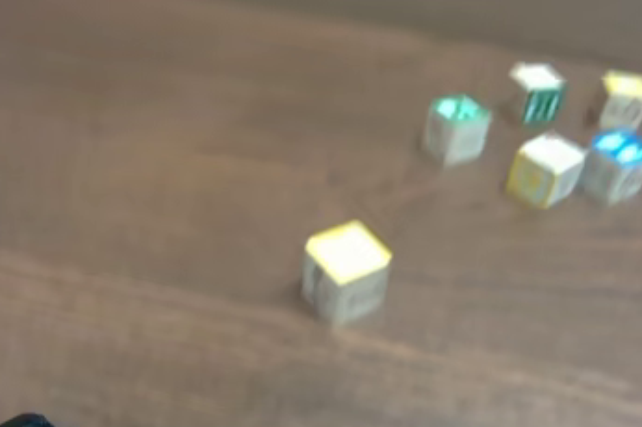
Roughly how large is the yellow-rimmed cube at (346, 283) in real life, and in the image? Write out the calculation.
Real size: about 4.5 cm
Opposite edges: (346, 223), (346, 320)
Size in the image = 320 - 223 = 97 px
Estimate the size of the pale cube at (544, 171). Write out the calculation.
Real size: about 4.5 cm
Opposite edges: (529, 204), (562, 137)
Size in the image = sqrt((562 - 529)^2 + (204 - 137)^2) = 75 px
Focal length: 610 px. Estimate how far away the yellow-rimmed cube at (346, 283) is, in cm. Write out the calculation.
Depth = focal length * real size / size in the image = 610 * 4.5 / 97 = 28.3 cm
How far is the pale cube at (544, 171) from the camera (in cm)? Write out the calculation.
Depth = focal length * real size / size in the image = 610 * 4.5 / 75 = 36.6 cm
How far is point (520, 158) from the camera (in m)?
0.364
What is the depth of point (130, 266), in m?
0.299
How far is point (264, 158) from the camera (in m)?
0.383
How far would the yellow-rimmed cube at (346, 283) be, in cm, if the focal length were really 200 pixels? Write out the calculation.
Depth = focal length * real size / size in the image = 200 * 4.5 / 97 = 9.3 cm
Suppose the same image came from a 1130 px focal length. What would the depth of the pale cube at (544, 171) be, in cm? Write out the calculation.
Depth = focal length * real size / size in the image = 1130 * 4.5 / 75 = 67.8 cm
